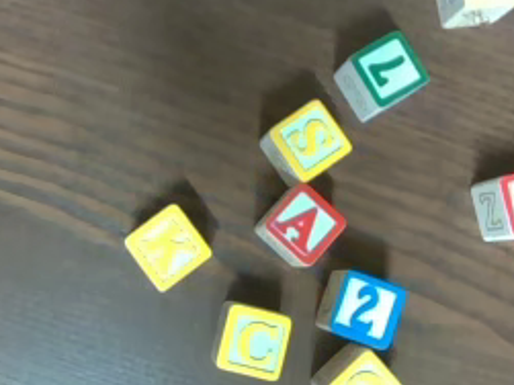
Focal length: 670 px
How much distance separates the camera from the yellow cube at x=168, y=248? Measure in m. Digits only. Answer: 0.306
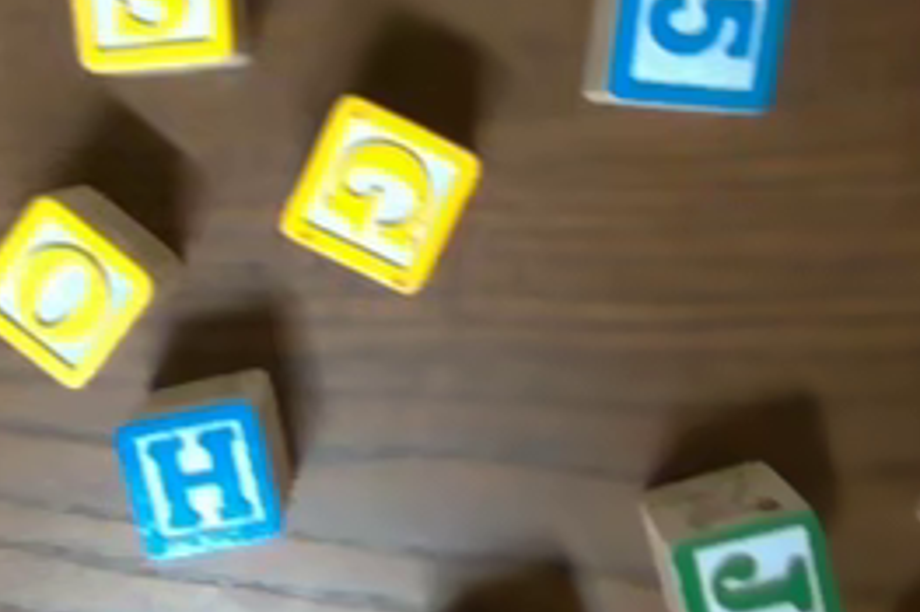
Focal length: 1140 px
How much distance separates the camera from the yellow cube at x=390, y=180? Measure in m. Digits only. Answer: 0.220
